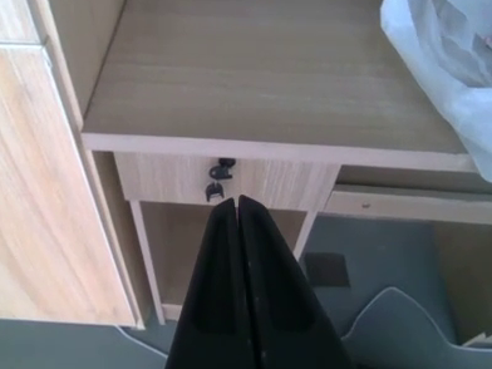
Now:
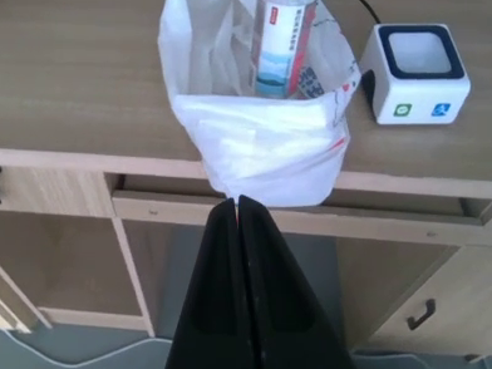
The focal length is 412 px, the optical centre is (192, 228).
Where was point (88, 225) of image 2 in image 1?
[197, 221]
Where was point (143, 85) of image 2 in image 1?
[370, 79]
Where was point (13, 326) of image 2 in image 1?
[134, 323]
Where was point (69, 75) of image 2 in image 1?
[291, 69]
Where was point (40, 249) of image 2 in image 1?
[165, 245]
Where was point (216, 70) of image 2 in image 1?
[443, 63]
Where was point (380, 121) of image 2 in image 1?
out of view
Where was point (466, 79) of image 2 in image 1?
out of view
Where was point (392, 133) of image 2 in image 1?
out of view
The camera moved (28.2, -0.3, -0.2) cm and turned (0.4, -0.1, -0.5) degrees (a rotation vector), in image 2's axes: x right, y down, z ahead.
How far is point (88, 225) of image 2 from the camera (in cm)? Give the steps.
In image 1: (197, 221)
Lens distortion: small
With the camera's turn undone = (197, 221) rotated by (-0.4, 0.1, 0.5) degrees = (198, 224)
Parallax in x = 198 − 88 = 110 px
Pixels from centre = 198 − 192 = 6 px
Depth = (focal length × move right − pixels from centre × move ahead) / parallax = (412 × 28.2 − 6 × (-0.2)) / 110 = (11618.4 − (-1.2)) / 110 = 11619.6 / 110 = 105.6 cm
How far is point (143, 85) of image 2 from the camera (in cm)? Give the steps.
In image 1: (370, 79)
Lens distortion: small
With the camera's turn undone = (370, 79) rotated by (-0.4, 0.1, 0.5) degrees = (372, 84)
Parallax in x = 372 − 143 = 229 px
Pixels from centre = 372 − 192 = 180 px
Depth = (focal length × move right − pixels from centre × move ahead) / parallax = (412 × 28.2 − 180 × (-0.2)) / 229 = (11618.4 − (-36)) / 229 = 11654.4 / 229 = 50.9 cm
